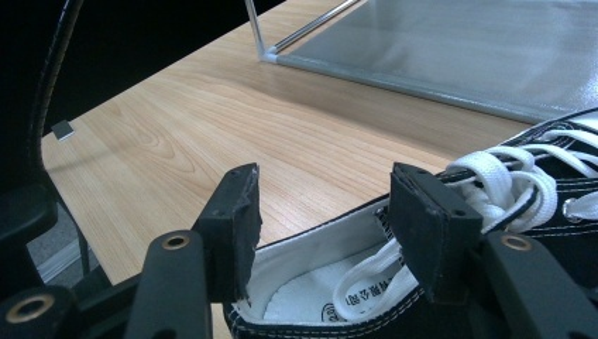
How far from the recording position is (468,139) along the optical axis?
23.8 cm

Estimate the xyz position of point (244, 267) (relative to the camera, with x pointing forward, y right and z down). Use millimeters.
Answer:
(79, -14, 25)

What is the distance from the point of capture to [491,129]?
9.45 inches

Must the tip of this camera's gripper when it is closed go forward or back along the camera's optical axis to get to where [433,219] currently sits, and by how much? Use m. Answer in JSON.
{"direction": "back", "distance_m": 0.039}

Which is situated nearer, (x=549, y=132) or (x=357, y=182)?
(x=549, y=132)

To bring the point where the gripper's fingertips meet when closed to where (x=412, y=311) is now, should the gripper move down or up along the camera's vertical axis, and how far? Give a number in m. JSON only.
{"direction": "down", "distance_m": 0.034}

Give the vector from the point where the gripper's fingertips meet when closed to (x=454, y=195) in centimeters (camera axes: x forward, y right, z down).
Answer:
(-3.4, 3.1, 0.0)

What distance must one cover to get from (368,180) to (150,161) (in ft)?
0.716

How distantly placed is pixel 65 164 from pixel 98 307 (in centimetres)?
36.2

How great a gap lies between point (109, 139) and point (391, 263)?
358 mm

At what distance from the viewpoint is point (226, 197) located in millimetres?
83

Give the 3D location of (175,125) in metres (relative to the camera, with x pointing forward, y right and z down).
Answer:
(0.350, -0.141, -0.051)

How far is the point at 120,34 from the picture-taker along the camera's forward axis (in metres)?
0.576

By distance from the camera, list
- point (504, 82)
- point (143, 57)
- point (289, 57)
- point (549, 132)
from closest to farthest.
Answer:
point (549, 132) < point (504, 82) < point (289, 57) < point (143, 57)

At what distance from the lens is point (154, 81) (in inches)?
17.85

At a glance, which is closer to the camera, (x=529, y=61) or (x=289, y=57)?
(x=529, y=61)

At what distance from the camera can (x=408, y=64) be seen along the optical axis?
0.327 meters

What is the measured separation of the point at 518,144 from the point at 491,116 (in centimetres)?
9.2

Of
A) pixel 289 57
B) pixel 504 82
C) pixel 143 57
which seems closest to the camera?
pixel 504 82

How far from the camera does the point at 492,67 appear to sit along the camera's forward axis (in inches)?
11.46

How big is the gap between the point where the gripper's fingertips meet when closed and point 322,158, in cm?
14.7

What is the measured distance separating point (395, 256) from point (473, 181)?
0.046m

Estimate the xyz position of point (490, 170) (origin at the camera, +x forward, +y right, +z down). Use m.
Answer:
(0.107, 0.067, 0.000)

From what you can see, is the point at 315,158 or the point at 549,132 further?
the point at 315,158

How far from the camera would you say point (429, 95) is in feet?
0.918

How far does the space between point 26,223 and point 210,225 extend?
1.212ft

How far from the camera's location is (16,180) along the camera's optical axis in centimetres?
37.3
